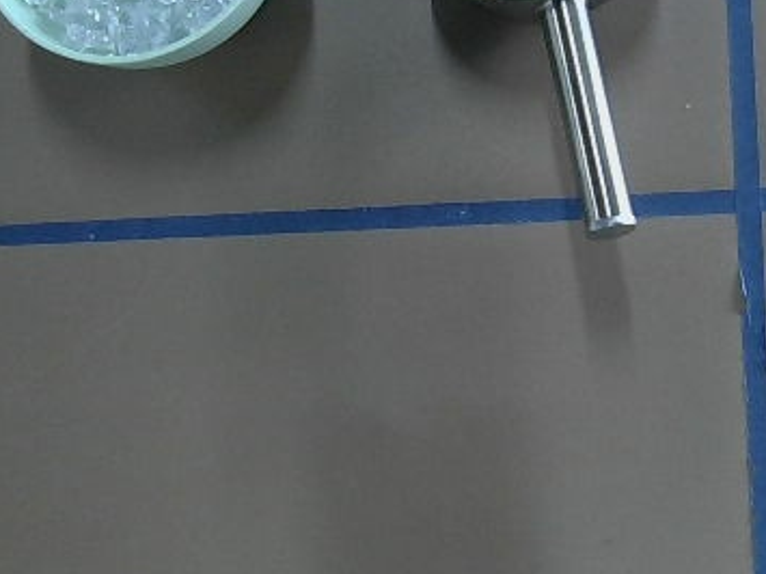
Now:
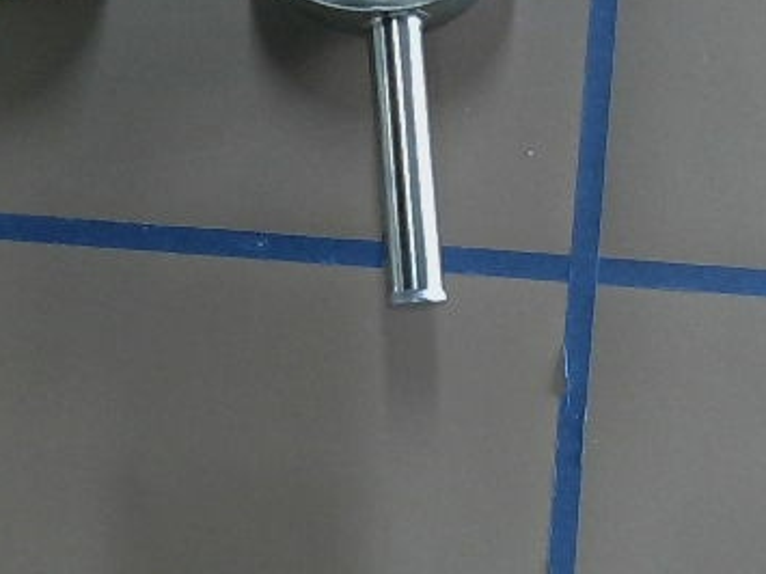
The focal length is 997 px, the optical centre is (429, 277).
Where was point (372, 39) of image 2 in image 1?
[545, 20]
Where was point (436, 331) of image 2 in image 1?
[623, 270]
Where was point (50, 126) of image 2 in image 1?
[279, 137]
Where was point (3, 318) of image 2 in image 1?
[256, 299]
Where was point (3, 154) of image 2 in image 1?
[243, 165]
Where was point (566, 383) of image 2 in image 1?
[745, 301]
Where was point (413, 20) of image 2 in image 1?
out of view
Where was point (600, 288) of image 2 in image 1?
out of view
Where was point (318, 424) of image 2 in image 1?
[529, 359]
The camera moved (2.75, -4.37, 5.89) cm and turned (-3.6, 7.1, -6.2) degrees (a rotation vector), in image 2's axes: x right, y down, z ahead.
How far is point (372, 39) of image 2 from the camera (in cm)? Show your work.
Match in image 1: (545, 20)
Lens distortion: small
Without the rotation = (545, 20) rotated by (3.6, -7.1, 6.2) degrees = (453, -38)
Disparity in x = 453 − 372 = 81 px
Pixels from centre = 453 − 429 = 24 px
Depth = (focal length × move right − pixels from centre × move ahead) ÷ disparity = (997 × 2.75 − 24 × 5.89) ÷ 81 = (2741.75 − 141.36) ÷ 81 = 2600.39 ÷ 81 = 32.1 cm
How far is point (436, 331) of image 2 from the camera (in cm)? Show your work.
Match in image 1: (623, 270)
Lens distortion: small
Without the rotation = (623, 270) rotated by (3.6, -7.1, 6.2) degrees = (501, 222)
Disparity in y = 222 − 331 = -109 px
Pixels from centre = 222 − 277 = -55 px
Depth = (focal length × move down − pixels from centre × move ahead) ÷ disparity = (997 × (-4.37) − (-55) × 5.89) ÷ (-109) = (-4356.89 − (-323.95)) ÷ (-109) = -4032.94 ÷ (-109) = 37.0 cm
